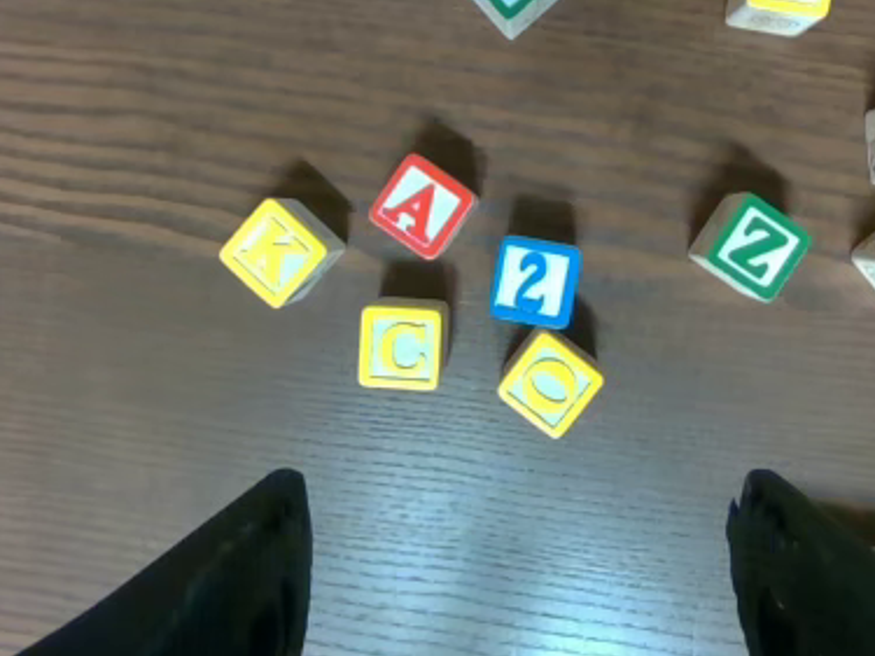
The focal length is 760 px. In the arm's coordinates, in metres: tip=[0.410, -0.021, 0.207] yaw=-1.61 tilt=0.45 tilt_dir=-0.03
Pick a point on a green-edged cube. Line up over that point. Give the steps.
Green-edged cube: at (750, 248)
Where the gripper would land: (511, 325)
Error right in the picture ≈ 0.087 m
Error up in the picture ≈ 0.032 m
Picture right, in the arm's axes = (cos(yaw), sin(yaw)) = (cos(-1.61), sin(-1.61)) = (-0.039, -0.999)
Picture up, in the arm's axes = (-sin(yaw), cos(yaw)) = (0.999, -0.039)
Move = error right × picture right + error up × picture up = 0.087 × (-0.039, -0.999) + 0.032 × (0.999, -0.039) = (0.029, -0.088) m
New position = tip + move = (0.410, -0.021) + (0.029, -0.088) = (0.439, -0.109) m
Distance to move = √(0.029² + (-0.088)²) = 0.093 m
Lined up already (within 0.02 m)? 0.093 ≥ 0.02, so no
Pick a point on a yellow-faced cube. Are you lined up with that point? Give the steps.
Yellow-faced cube: at (551, 381)
Where the gripper would land: (511, 325)
Error right in the picture ≈ 0.015 m
Error up in the picture ≈ -0.017 m
Picture right, in the arm's axes = (cos(yaw), sin(yaw)) = (cos(-1.61), sin(-1.61)) = (-0.039, -0.999)
Picture up, in the arm's axes = (-sin(yaw), cos(yaw)) = (0.999, -0.039)
Move = error right × picture right + error up × picture up = 0.015 × (-0.039, -0.999) + (-0.017) × (0.999, -0.039) = (-0.018, -0.014) m
New position = tip + move = (0.410, -0.021) + (-0.018, -0.014) = (0.392, -0.035) m
Distance to move = √((-0.018)² + (-0.014)²) = 0.023 m
Lined up (within 0.02 m)? 0.023 ≥ 0.02, so no
